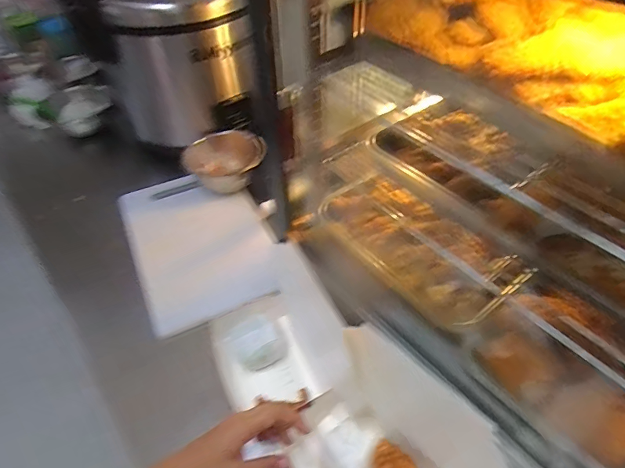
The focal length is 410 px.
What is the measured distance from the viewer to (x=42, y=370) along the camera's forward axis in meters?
1.777

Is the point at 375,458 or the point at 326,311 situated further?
the point at 326,311

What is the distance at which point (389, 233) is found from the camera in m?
0.604

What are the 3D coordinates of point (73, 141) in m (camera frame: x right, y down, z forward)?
(-0.716, -0.279, 1.239)

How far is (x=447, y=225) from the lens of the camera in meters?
0.614

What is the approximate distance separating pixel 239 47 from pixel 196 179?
0.989 feet

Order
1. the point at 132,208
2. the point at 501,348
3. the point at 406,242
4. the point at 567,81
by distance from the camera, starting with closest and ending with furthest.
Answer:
the point at 567,81
the point at 501,348
the point at 406,242
the point at 132,208

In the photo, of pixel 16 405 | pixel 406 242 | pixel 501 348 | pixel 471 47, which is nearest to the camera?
pixel 471 47

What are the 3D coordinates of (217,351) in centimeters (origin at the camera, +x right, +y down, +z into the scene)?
(-14.7, 18.3, 64.3)

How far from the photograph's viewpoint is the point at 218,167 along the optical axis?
2.936ft

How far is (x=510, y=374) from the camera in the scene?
0.468 m

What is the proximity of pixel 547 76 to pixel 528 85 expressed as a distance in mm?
16

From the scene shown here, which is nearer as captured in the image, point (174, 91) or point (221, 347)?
point (221, 347)

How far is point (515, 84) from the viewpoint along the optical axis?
0.377 meters

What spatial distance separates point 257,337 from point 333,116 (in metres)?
0.345

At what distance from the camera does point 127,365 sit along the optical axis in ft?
5.715

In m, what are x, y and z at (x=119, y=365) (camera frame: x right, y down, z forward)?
(-0.818, 0.558, 1.750)

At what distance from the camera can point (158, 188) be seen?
98.7cm

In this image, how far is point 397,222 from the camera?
2.021ft

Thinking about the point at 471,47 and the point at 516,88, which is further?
the point at 471,47

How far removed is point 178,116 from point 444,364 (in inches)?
42.97

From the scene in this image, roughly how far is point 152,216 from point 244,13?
0.506m

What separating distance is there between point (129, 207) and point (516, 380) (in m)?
0.863
